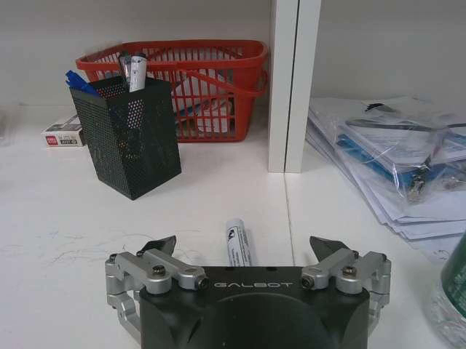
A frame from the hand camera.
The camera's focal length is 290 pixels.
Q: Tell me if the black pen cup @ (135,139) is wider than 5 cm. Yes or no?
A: Yes
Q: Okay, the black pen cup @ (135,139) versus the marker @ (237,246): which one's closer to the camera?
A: The marker
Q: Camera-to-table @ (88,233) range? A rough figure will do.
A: 26 cm
